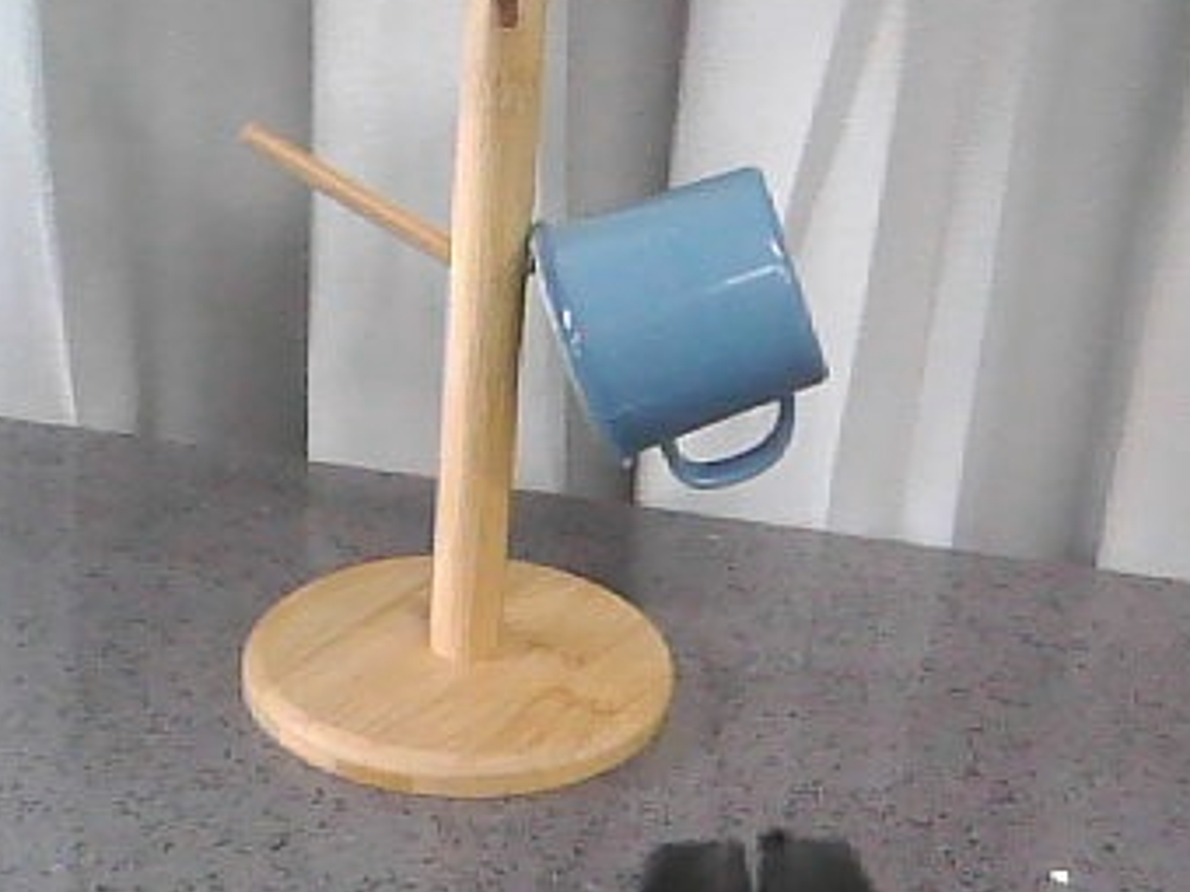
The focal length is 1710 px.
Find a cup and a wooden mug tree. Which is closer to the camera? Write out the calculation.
Cup: at (673, 295), depth ≈ 46.5 cm
Wooden mug tree: at (456, 669), depth ≈ 52.5 cm
Depths: 46.5 < 52.5
Answer: cup
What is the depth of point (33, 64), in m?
0.618
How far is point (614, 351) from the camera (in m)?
0.464
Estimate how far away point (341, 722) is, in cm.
49.3
